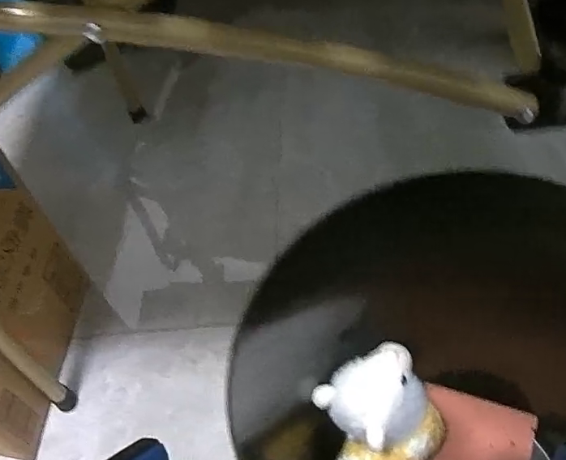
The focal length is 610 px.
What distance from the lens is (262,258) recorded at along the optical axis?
0.65m

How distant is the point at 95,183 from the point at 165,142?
0.11m

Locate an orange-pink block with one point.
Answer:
[486,439]

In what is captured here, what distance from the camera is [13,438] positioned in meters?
0.52

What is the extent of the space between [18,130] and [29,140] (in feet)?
0.15

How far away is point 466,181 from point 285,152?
1.506ft

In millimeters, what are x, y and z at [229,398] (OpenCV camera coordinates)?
(-23, 68, 242)

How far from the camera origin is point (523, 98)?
10.56 inches

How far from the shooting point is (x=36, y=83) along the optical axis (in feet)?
3.25

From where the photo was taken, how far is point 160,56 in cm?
94.4

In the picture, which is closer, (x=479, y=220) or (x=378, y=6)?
(x=479, y=220)

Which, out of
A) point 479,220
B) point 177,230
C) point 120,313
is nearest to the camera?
point 479,220

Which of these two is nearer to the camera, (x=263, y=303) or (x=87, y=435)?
(x=263, y=303)

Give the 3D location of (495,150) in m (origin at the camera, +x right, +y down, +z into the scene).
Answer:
(0.250, -0.099, 0.685)

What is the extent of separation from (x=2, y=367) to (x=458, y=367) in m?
0.40

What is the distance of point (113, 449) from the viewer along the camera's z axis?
540mm

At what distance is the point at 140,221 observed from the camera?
720mm

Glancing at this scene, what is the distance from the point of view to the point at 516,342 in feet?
1.21
